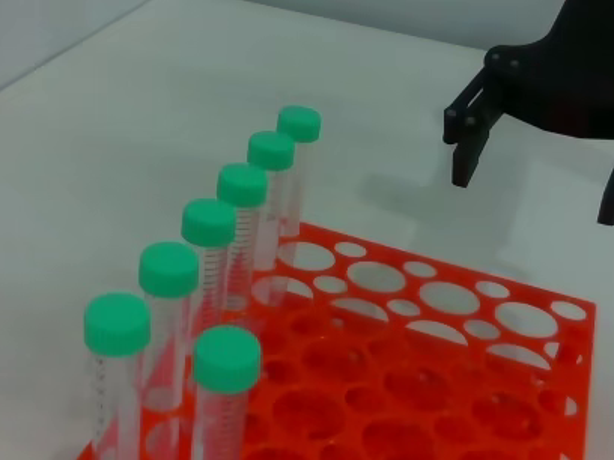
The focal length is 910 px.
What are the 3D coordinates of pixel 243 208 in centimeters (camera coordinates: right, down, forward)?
(-2.6, -0.9, 37.3)

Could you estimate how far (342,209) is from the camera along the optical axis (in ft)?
1.995

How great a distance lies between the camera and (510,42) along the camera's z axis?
0.936 metres

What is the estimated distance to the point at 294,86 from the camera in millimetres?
777

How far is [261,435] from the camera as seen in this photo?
0.342 meters

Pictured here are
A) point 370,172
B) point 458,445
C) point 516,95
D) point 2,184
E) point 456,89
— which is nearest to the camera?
point 458,445

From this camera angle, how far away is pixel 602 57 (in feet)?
1.574

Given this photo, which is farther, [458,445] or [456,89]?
[456,89]

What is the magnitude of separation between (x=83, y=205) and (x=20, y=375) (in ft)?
0.530

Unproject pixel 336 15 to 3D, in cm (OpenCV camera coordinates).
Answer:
(3.0, -22.4, 96.4)

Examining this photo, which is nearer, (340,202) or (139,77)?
(340,202)

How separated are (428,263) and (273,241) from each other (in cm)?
8.2

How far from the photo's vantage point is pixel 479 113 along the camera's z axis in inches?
19.48

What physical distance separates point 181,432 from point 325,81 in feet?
1.637

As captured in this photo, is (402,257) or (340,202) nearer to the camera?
(402,257)

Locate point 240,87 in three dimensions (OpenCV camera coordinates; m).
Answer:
(-0.055, -0.118, 0.757)

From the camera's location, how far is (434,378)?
0.387 metres

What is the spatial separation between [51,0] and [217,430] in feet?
1.733

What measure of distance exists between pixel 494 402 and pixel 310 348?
78mm

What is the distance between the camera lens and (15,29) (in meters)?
0.683

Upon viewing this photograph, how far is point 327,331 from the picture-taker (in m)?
0.402

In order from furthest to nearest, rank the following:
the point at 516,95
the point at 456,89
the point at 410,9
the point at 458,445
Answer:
the point at 410,9 > the point at 456,89 > the point at 516,95 > the point at 458,445

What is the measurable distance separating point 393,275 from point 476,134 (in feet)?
0.307
